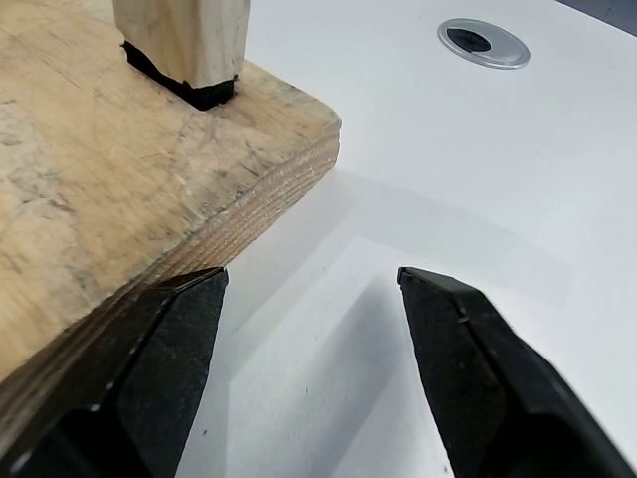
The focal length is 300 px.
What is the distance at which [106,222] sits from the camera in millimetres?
80

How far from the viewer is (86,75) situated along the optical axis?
11.1 centimetres

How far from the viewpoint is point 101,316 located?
0.073 meters

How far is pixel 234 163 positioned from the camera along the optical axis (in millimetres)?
97

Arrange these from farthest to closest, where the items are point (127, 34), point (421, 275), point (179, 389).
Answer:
point (127, 34)
point (421, 275)
point (179, 389)

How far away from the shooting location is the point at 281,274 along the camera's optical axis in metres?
0.110

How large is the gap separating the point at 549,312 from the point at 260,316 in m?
0.109

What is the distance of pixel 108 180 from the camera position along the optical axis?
8.7cm

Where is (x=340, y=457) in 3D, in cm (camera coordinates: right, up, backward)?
(0.7, -5.6, -8.5)

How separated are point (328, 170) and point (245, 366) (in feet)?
0.289

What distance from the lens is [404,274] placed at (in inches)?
3.84

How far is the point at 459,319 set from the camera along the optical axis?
0.065 metres

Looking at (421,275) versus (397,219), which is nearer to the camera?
(421,275)

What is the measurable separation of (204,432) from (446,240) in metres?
0.111

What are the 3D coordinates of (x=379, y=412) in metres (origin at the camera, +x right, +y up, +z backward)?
(0.019, -0.047, -0.091)

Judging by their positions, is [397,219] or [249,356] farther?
[397,219]

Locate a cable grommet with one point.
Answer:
[484,42]

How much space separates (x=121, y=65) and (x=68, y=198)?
0.217ft
